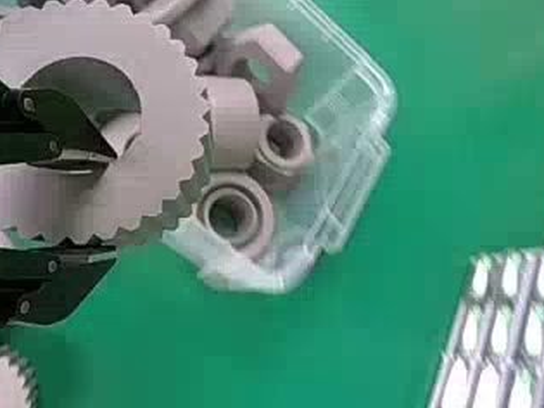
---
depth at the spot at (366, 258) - 51cm.
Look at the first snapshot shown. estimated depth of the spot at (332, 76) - 43cm.
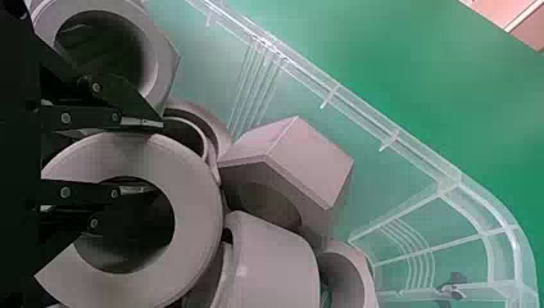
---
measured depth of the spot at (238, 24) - 18cm.
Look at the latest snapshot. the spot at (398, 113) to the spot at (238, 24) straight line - 34cm.
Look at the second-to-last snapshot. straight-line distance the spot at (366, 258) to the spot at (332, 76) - 24cm.
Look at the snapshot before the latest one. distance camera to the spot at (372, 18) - 65cm.
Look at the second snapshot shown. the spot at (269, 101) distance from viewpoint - 20cm.
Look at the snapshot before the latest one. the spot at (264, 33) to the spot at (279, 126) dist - 11cm.
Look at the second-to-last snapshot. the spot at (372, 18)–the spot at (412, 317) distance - 50cm.
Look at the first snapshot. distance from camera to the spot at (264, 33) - 38cm.
